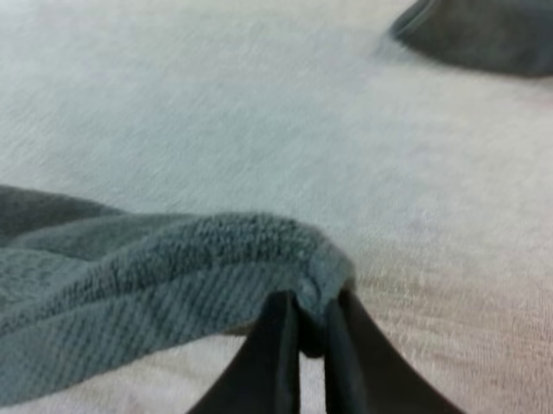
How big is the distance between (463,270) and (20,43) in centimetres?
55.1

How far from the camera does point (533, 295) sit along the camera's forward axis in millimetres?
420

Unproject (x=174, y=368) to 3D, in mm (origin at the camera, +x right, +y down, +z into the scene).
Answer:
(-92, 132, 454)

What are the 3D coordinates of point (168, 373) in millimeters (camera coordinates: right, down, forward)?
(-98, 136, 454)

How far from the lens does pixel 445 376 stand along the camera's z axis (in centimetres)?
41.1

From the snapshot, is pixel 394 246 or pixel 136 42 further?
pixel 136 42

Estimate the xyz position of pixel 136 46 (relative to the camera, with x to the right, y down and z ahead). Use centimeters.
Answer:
(-16.3, -18.9, 59.1)

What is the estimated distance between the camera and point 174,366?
45.5 cm

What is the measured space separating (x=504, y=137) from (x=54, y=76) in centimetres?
47.7

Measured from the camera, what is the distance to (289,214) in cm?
48.5

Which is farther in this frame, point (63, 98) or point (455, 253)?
point (63, 98)

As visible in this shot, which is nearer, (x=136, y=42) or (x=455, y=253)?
(x=455, y=253)

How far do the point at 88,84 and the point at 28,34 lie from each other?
11.8cm

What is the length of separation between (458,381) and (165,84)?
1.331 feet

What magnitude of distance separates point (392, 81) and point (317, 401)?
305 mm

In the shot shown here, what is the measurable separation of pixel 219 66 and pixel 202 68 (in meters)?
0.019

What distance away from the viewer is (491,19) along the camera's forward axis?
49.9 cm

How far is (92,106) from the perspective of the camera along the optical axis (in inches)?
22.49

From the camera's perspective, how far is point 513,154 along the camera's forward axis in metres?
0.464

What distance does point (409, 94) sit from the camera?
50.6 centimetres

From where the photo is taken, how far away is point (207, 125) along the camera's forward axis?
53.6 cm
